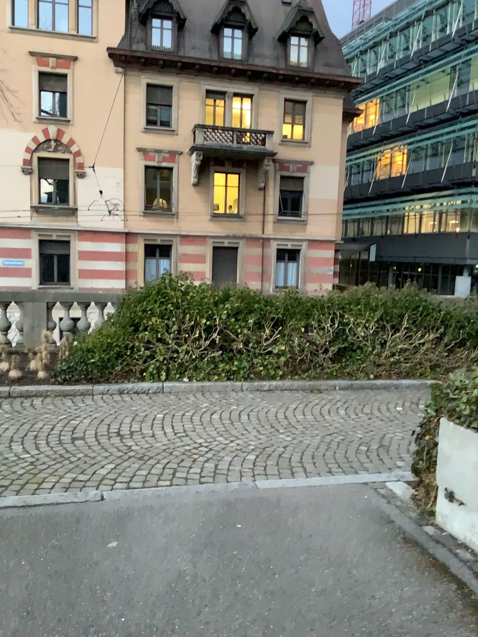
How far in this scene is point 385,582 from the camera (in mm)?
2656

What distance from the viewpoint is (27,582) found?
2502 millimetres

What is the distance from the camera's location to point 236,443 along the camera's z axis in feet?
15.4

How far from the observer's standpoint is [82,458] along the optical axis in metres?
4.33

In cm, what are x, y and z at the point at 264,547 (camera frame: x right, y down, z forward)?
(14, 131, 293)

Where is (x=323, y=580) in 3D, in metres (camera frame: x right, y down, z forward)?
(0.43, 1.34, 2.62)

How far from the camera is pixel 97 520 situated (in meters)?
3.15

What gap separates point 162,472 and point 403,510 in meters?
1.79

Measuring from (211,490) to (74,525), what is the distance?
37.8 inches

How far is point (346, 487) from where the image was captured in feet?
12.2

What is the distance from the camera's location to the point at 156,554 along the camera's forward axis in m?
2.80

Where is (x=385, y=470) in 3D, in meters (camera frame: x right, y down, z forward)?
(1.23, 1.33, 4.40)

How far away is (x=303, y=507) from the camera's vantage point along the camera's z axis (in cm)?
339

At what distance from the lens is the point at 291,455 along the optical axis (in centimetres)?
457
